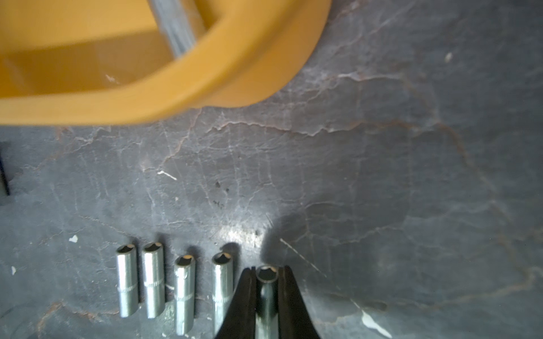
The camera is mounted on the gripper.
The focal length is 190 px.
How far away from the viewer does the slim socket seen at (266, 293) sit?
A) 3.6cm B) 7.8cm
B) 7.8cm
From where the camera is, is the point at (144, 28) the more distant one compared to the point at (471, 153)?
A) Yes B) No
A) Yes
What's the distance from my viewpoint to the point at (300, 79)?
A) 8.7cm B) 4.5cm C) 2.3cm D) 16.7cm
A) 8.7cm
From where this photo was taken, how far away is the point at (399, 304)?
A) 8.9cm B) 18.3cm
A) 8.9cm
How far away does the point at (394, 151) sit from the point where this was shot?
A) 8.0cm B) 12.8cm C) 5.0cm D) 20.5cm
A) 8.0cm
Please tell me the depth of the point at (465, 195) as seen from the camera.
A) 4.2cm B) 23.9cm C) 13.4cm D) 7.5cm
D) 7.5cm
